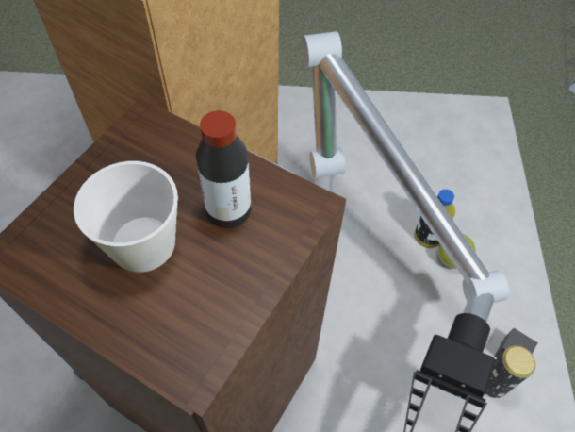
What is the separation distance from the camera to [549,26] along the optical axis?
2.52 metres

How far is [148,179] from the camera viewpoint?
0.53 metres

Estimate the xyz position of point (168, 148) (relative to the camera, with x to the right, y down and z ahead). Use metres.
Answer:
(-0.133, -0.075, 0.622)

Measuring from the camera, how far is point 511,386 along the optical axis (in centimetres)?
93.5

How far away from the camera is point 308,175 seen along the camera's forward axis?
126.2cm

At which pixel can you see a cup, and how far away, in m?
(130,214), 0.560 m

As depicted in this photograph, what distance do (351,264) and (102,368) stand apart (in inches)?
25.84

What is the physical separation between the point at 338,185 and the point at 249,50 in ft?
1.60

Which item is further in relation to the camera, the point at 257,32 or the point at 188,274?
the point at 257,32

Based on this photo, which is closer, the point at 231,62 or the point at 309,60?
the point at 231,62

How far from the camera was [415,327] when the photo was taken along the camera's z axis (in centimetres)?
107.3

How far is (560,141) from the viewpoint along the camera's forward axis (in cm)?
216.1

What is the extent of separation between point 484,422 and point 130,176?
2.564 ft

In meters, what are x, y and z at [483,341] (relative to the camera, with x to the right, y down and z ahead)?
(0.302, 0.195, 0.864)

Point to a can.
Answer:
[510,371]

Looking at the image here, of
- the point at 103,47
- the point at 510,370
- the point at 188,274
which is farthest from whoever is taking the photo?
the point at 510,370

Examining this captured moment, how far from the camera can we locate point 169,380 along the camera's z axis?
48.5 centimetres

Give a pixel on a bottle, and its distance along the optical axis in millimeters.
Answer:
(223, 171), 489 millimeters

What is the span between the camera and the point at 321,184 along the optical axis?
1078 mm
